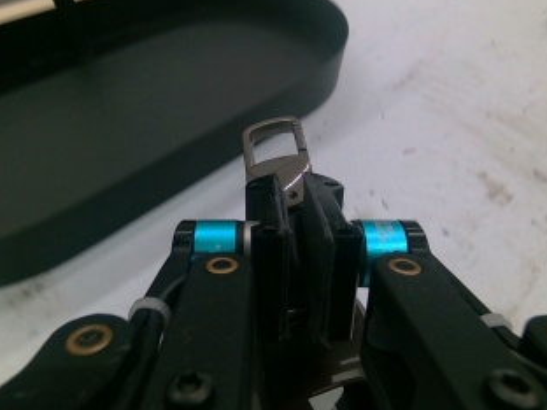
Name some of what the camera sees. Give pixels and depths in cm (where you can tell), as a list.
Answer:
- metal clip (277, 156)
- black tray (149, 106): 22.4 cm

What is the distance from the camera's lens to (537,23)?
334 millimetres

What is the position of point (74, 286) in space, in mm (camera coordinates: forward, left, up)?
(153, 82, -34)

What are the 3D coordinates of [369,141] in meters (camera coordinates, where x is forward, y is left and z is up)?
(0.219, -0.054, 0.037)

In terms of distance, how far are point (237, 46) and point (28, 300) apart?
207 mm

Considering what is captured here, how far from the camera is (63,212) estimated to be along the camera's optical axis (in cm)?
14.0

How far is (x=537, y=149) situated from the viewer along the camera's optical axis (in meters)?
0.226

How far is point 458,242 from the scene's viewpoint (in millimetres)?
179

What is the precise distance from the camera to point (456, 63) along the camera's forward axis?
0.286 meters

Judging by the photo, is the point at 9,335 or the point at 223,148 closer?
the point at 9,335

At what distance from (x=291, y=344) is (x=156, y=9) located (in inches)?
10.70

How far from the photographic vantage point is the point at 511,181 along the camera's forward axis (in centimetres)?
20.6

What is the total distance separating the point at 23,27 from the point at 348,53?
0.706ft

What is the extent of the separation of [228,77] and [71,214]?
143 mm

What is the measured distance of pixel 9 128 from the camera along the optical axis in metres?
0.204

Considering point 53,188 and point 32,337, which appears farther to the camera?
point 53,188

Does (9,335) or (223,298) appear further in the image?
(9,335)

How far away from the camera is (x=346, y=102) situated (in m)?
0.242
